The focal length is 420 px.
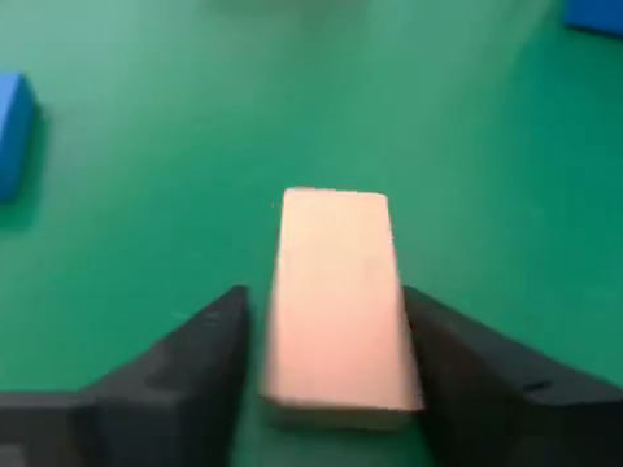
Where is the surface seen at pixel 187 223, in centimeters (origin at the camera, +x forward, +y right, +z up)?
(12.2, -3.7, 0.3)

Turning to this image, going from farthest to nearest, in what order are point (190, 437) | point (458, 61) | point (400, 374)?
point (458, 61)
point (400, 374)
point (190, 437)

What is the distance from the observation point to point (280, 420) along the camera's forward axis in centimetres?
8.7

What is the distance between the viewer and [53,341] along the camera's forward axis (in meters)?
0.10

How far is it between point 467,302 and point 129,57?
166 millimetres

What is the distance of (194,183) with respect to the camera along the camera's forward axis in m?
0.13

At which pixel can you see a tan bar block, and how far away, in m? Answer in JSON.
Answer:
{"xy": [338, 305], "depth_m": 0.094}

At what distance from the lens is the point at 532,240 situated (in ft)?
0.41

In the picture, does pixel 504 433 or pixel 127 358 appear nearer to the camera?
pixel 504 433

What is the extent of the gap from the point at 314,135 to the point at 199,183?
0.149 feet

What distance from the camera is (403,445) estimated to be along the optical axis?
3.50 inches

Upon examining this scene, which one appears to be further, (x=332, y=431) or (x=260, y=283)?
(x=260, y=283)

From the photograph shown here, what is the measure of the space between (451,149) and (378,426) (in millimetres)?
99

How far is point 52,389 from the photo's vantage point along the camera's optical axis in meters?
0.09

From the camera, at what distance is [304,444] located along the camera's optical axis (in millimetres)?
87

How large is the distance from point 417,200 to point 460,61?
8.9 cm

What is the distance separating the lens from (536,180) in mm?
143

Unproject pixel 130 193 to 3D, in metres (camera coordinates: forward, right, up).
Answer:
(0.128, -0.057, 0.012)
